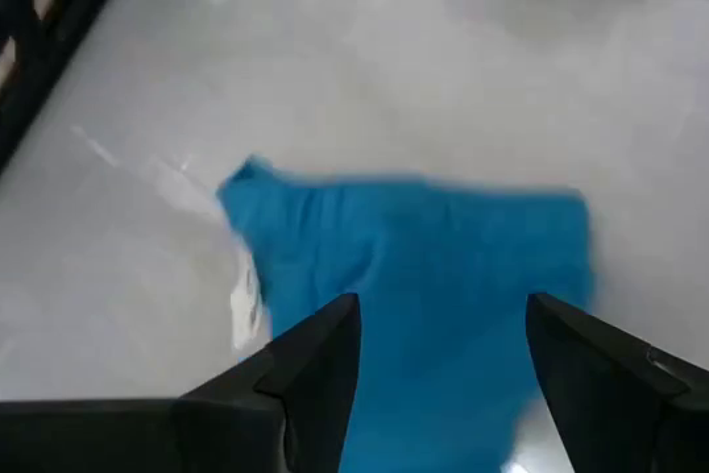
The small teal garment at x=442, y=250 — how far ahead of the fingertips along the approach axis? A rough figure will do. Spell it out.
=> one hundred one millimetres
